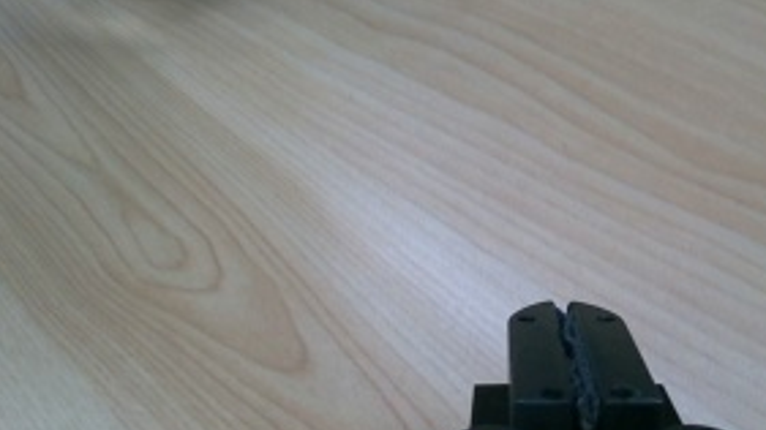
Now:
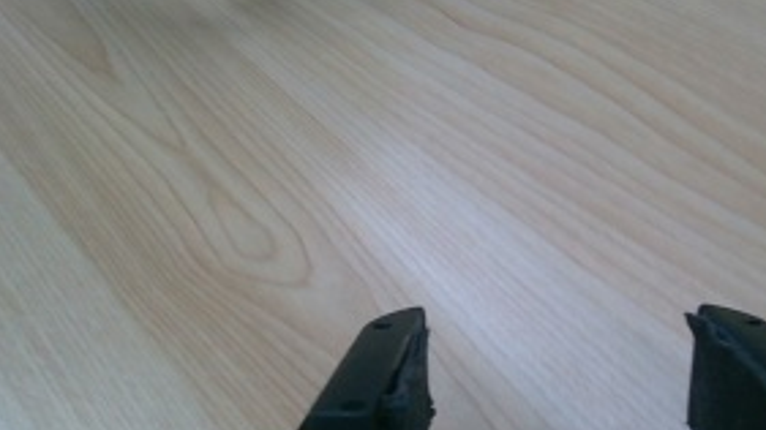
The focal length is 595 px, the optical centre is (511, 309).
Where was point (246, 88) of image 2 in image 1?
[160, 105]
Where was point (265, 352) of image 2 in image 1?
[175, 356]
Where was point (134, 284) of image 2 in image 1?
[48, 301]
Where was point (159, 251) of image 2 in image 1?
[73, 268]
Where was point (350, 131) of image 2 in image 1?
[261, 139]
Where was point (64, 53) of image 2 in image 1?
out of view
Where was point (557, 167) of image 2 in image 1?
[463, 158]
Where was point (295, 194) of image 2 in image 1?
[207, 203]
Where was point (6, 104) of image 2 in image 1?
out of view
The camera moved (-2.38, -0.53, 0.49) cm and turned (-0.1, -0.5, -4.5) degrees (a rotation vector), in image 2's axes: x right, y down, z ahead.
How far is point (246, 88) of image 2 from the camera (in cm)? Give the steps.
Same point in image 1: (160, 105)
Lens distortion: small
With the camera's turn undone = (160, 105) rotated by (0.1, 0.5, 4.5) degrees = (184, 78)
Shift in x = 184 − 246 = -62 px
Pixels from centre = 184 − 511 = -327 px
Depth = (focal length × move right − pixels from centre × move ahead) / shift = (595 × (-2.38) − (-327) × 0.49) / (-62) = (-1416.1 − (-160.23)) / (-62) = -1255.87 / (-62) = 20.3 cm
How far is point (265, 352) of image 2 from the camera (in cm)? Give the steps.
Same point in image 1: (175, 356)
Lens distortion: small
With the camera's turn undone = (175, 356) rotated by (0.1, 0.5, 4.5) degrees = (179, 329)
Shift in x = 179 − 265 = -86 px
Pixels from centre = 179 − 511 = -332 px
Depth = (focal length × move right − pixels from centre × move ahead) / shift = (595 × (-2.38) − (-332) × 0.49) / (-86) = (-1416.1 − (-162.68)) / (-86) = -1253.42 / (-86) = 14.6 cm
